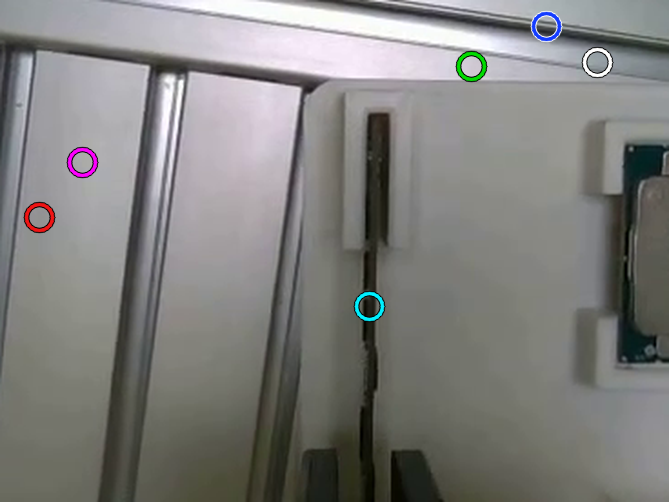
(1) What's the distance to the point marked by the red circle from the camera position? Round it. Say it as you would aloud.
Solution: eighteen centimetres
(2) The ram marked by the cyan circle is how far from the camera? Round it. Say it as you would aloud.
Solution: eighteen centimetres
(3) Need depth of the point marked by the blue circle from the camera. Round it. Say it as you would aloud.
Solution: eighteen centimetres
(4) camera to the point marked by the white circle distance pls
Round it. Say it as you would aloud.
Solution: nineteen centimetres
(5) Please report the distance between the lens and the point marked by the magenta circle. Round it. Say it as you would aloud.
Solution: eighteen centimetres
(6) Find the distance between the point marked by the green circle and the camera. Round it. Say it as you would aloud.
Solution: eighteen centimetres
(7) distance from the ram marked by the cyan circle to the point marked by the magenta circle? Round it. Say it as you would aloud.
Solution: eight centimetres
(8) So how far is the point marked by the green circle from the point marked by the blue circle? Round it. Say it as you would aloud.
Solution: two centimetres
